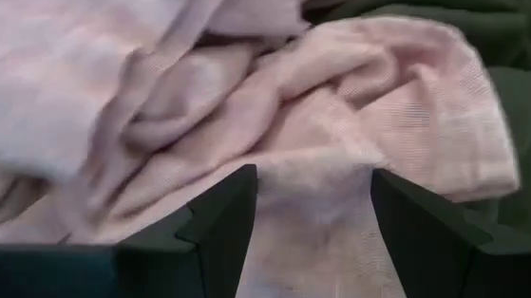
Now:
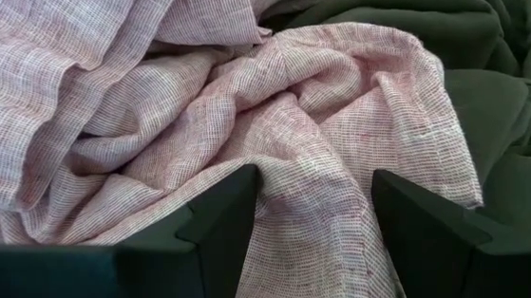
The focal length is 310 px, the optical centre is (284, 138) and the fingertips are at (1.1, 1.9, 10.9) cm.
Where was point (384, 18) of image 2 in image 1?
[415, 15]
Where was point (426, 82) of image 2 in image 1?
[464, 72]
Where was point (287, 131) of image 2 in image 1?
[326, 120]
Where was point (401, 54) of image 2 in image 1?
[439, 46]
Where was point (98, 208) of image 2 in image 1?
[144, 185]
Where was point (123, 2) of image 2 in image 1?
out of view
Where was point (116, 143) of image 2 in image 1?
[162, 126]
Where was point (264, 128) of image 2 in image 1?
[303, 117]
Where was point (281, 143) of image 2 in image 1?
[319, 131]
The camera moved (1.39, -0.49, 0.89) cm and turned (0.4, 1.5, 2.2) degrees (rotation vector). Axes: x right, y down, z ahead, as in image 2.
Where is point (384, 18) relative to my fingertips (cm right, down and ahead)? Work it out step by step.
Match in image 1: (415, 15)
Lens distortion: small
Corrected for the turn = (415, 15) rotated by (-0.4, -1.5, -2.2) degrees = (401, 14)
Disparity in x = 401 - 384 = 17 px
Pixels from centre = 401 - 284 = 117 px
Depth = (focal length * move right - pixels from centre * move ahead) / disparity = (310 * 1.39 - 117 * 0.89) / 17 = (430.9 - 104.13) / 17 = 326.77 / 17 = 19.2 cm
Right of the camera = (x - centre x) * depth / focal length = (384 - 284) * 19.2 / 310 = 6.2 cm
Down from the camera = (y - centre y) * depth / focal length = (18 - 138) * 19.2 / 310 = -7.4 cm
From the fingertips = (right, down, depth) - fingertips = (6.2, -7.4, 19.2) - (1.1, 1.9, 10.9) = (5.1, -9.3, 8.3) cm
Is that point where the fingertips would close? no
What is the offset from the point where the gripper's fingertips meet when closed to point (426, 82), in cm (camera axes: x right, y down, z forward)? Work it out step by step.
Match in image 1: (464, 72)
Lens distortion: small
Corrected for the turn = (464, 72) rotated by (-0.4, -1.5, -2.2) degrees = (450, 69)
Disparity in x = 450 - 426 = 24 px
Pixels from centre = 450 - 284 = 166 px
Depth = (focal length * move right - pixels from centre * move ahead) / disparity = (310 * 1.39 - 166 * 0.89) / 24 = (430.9 - 147.74) / 24 = 283.16 / 24 = 11.8 cm
Right of the camera = (x - centre x) * depth / focal length = (426 - 284) * 11.8 / 310 = 5.4 cm
Down from the camera = (y - centre y) * depth / focal length = (82 - 138) * 11.8 / 310 = -2.1 cm
From the fingertips = (right, down, depth) - fingertips = (5.4, -2.1, 11.8) - (1.1, 1.9, 10.9) = (4.3, -4.0, 0.9) cm
Is that point where the fingertips would close? no
